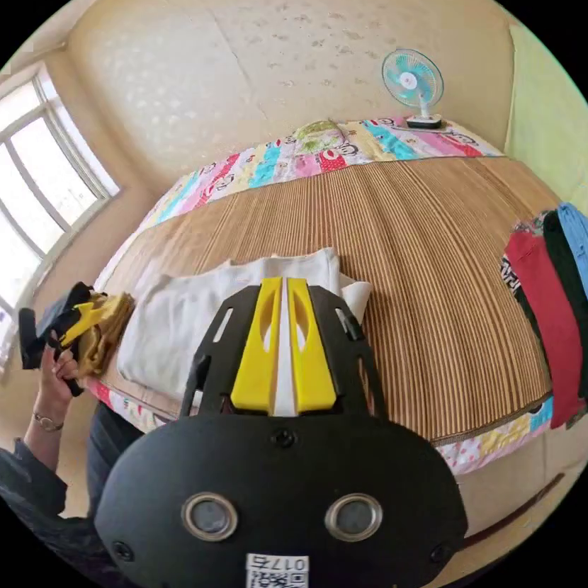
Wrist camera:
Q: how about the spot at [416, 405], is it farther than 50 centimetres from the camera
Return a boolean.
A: False
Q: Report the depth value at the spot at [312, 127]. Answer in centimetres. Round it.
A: 94
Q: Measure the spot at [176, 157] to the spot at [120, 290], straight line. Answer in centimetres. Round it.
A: 123
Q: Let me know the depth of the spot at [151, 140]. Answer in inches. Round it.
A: 41
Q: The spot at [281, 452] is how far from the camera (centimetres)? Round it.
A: 4
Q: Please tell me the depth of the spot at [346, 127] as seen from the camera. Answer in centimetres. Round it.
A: 94
